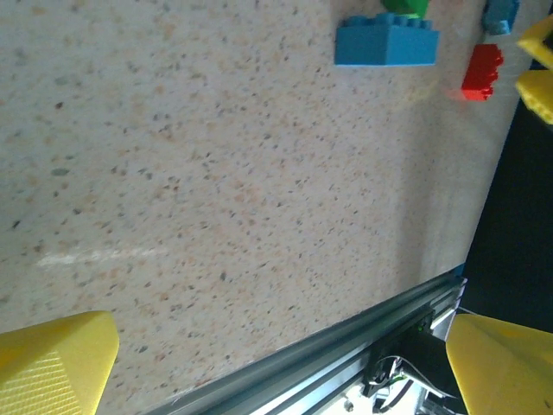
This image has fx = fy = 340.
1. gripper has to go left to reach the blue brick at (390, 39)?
No
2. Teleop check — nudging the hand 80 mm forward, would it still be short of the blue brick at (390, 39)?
Yes
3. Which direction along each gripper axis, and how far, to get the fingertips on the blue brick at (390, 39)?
53 mm to the right, 72 mm up, 117 mm forward
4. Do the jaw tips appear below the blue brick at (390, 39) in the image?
Yes
